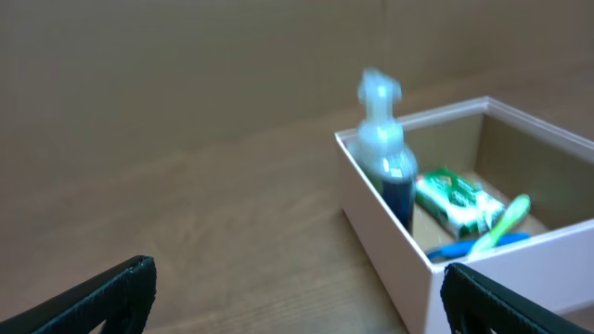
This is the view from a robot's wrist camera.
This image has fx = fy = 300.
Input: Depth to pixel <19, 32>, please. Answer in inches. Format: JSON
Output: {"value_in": 16.8}
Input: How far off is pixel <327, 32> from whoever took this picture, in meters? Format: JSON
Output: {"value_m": 0.551}
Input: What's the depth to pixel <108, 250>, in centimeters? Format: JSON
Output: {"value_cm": 38.0}
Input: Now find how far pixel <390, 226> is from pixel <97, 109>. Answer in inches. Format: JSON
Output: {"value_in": 20.3}
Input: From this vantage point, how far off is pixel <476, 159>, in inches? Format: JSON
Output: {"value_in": 14.9}
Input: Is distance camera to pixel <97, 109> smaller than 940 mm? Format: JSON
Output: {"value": true}
